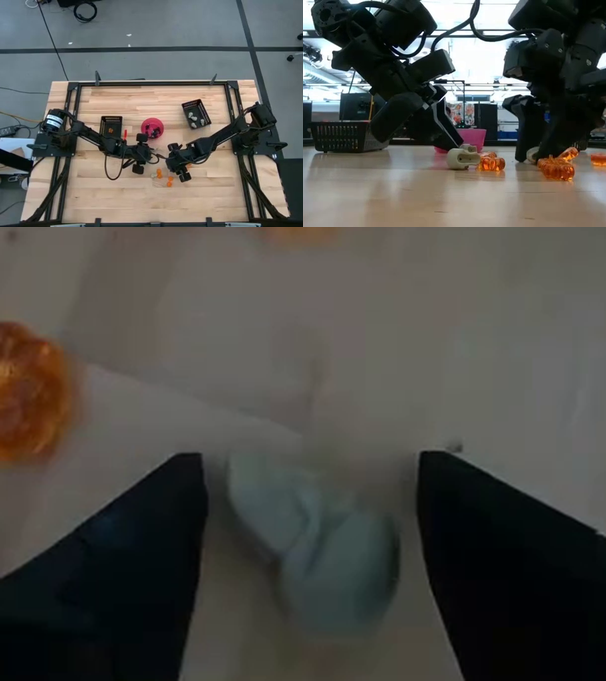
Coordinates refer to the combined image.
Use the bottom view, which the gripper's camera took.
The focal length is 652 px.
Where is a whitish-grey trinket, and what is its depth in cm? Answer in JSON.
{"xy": [312, 539], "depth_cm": 10.0}
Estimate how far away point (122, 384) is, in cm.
11.0
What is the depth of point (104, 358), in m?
0.11
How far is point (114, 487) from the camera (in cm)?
10.7
